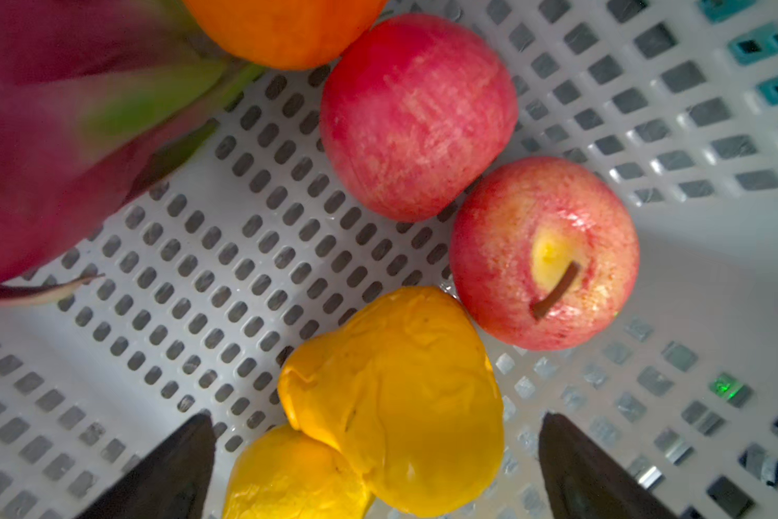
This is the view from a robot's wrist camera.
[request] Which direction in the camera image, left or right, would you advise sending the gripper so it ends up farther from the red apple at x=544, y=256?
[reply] left
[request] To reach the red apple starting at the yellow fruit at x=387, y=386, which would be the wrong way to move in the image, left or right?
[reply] left
